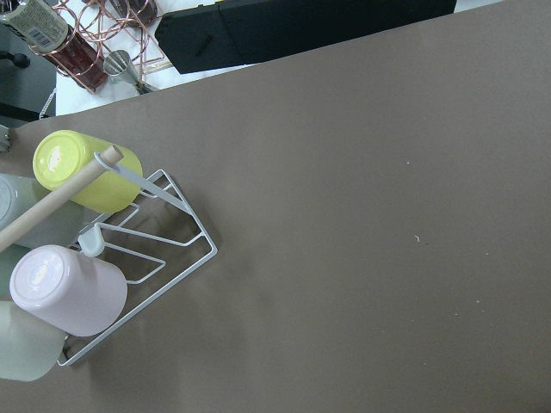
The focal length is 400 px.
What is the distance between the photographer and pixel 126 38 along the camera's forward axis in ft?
2.290

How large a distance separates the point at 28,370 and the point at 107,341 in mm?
111

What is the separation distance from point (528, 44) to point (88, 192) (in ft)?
1.652

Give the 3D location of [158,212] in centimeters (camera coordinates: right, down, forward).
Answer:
(-14.6, 0.4, 50.1)

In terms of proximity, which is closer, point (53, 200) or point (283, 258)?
point (53, 200)

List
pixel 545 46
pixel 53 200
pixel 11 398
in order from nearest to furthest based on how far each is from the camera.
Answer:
pixel 53 200, pixel 545 46, pixel 11 398

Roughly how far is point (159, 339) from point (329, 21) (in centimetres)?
44.6

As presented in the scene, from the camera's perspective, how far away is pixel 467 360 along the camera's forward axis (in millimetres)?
390

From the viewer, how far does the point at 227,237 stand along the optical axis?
1.558 ft

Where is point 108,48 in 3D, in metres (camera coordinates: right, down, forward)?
(-0.275, -0.262, 0.654)

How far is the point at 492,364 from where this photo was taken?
385mm

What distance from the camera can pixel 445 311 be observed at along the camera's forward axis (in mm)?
405

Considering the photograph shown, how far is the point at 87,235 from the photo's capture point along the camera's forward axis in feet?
1.088

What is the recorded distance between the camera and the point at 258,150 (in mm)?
494

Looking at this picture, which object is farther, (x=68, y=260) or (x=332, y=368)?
(x=332, y=368)

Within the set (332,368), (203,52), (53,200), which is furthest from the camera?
(203,52)

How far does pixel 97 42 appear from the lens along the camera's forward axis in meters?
0.667

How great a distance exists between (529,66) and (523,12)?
0.073m

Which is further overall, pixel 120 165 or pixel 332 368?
pixel 332 368

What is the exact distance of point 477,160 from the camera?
43.6 centimetres

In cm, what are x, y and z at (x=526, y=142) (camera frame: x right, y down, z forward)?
(27.0, -7.2, 43.0)

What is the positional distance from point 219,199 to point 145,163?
0.119 meters

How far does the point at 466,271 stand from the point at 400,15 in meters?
0.327
